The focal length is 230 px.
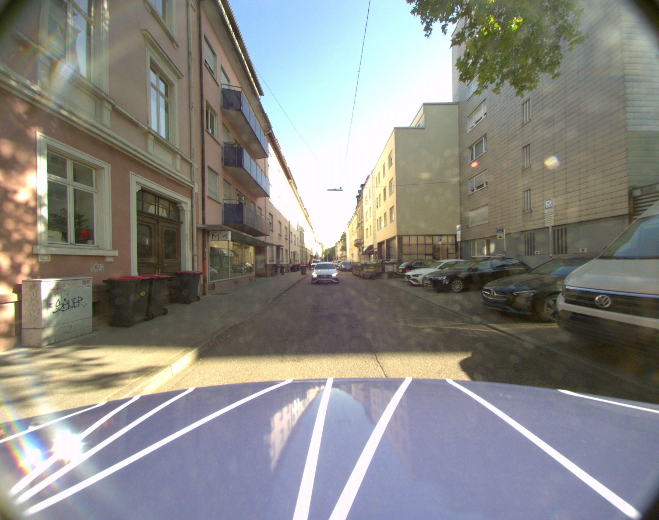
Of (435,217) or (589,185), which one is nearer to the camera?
(589,185)

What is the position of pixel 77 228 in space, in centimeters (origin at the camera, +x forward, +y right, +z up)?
(509, -556, 75)

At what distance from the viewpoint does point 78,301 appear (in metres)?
4.27

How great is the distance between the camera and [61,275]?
4369 mm

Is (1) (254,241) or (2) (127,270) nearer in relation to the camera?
(2) (127,270)

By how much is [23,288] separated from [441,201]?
958 inches

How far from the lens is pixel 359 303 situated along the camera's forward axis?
353 inches

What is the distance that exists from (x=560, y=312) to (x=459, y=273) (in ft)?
22.2

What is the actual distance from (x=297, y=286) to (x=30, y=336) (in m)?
11.7

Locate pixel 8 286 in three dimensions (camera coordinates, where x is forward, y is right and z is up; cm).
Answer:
(364, -508, -38)

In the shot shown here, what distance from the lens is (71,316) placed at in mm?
4127

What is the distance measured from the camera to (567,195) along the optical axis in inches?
470

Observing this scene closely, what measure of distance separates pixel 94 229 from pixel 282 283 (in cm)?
1109

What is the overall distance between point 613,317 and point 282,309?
749 cm

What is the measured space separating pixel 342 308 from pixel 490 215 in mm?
16065

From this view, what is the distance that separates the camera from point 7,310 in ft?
11.7

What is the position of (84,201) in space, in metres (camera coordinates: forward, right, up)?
(5.01, -5.33, 1.32)

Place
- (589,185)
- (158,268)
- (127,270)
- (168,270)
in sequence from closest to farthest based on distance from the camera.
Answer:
(127,270) < (158,268) < (168,270) < (589,185)

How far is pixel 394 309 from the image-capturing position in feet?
25.6

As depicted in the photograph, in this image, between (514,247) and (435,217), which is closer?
(514,247)

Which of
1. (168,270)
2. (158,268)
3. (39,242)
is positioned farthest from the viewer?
(168,270)

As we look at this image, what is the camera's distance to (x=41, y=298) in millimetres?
3730

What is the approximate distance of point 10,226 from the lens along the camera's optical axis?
3.68 meters
